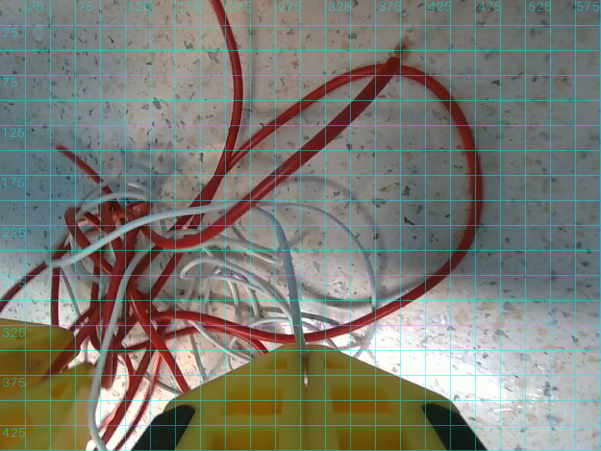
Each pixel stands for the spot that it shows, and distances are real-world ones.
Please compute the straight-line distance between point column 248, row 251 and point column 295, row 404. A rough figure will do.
The vector from point column 248, row 251 to point column 295, row 404 has a length of 9 cm.
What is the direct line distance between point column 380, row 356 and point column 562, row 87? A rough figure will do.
Point column 562, row 87 lies at a distance from point column 380, row 356 of about 10 cm.
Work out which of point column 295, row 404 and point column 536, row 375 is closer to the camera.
Measured from the camera, the closer of point column 295, row 404 and point column 536, row 375 is point column 295, row 404.
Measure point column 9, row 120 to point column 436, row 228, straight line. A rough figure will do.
distance from point column 9, row 120 to point column 436, row 228 is roughly 21 cm
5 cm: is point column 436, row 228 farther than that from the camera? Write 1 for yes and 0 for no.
1
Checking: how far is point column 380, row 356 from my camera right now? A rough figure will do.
From the lens, point column 380, row 356 is about 13 cm away.
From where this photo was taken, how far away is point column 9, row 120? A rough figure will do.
The distance between the lens and point column 9, row 120 is 18 cm.
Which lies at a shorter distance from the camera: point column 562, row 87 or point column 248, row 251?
Of point column 562, row 87 and point column 248, row 251, the camera is closer to point column 562, row 87.
